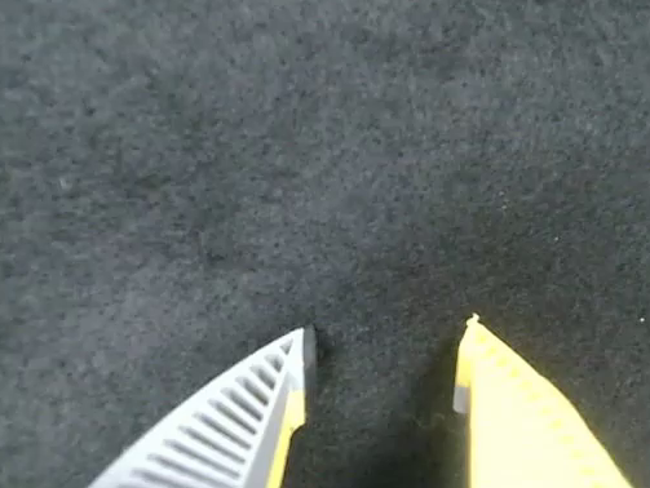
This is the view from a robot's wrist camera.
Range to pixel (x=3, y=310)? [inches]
Around 4.4 in.

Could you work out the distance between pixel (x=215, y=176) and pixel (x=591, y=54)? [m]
About 0.085 m.

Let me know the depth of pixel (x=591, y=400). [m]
Its depth is about 0.134 m.

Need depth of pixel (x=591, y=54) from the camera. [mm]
I'd estimate 128 mm.

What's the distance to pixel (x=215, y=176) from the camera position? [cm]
About 11.6 cm.

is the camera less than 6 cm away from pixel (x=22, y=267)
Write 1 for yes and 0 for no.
0

